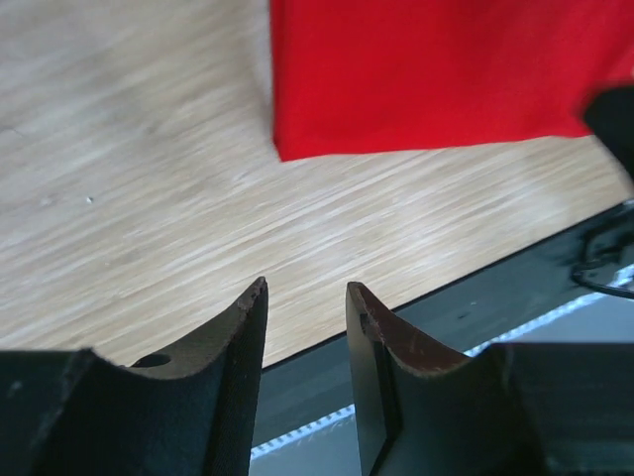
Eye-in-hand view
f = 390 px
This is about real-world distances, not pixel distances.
Length of the straight line joining the spot at pixel [155, 124] and the spot at pixel [380, 421]? 0.175 m
Distance of the spot at pixel [593, 396] relative to the spot at pixel [164, 59]? 0.197 m
Give me the range from the camera to the spot at pixel [332, 296]. 0.302 m
